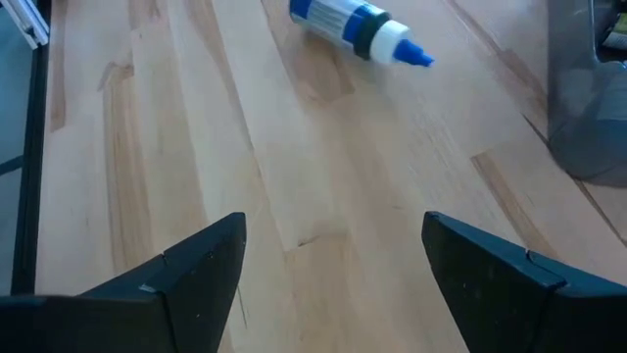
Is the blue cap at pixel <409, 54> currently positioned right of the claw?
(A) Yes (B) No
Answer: (A) Yes
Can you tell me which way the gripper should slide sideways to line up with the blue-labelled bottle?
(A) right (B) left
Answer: (A) right
